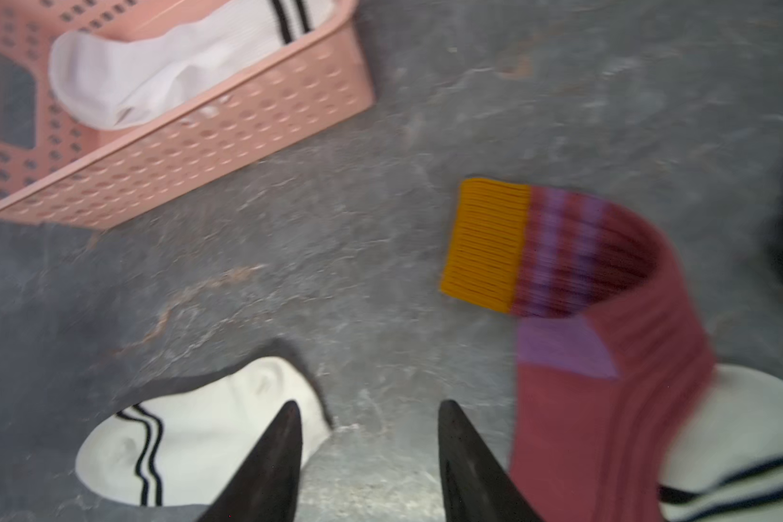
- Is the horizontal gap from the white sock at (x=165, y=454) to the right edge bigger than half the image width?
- yes
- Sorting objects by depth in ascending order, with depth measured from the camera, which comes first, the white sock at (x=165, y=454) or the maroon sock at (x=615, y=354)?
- the maroon sock
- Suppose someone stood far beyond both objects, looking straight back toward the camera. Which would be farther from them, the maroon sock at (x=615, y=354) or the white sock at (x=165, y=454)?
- the maroon sock
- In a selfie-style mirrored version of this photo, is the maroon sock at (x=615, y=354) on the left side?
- yes
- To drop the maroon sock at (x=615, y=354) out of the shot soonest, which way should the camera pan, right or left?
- left
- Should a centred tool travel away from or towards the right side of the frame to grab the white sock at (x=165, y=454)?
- away from
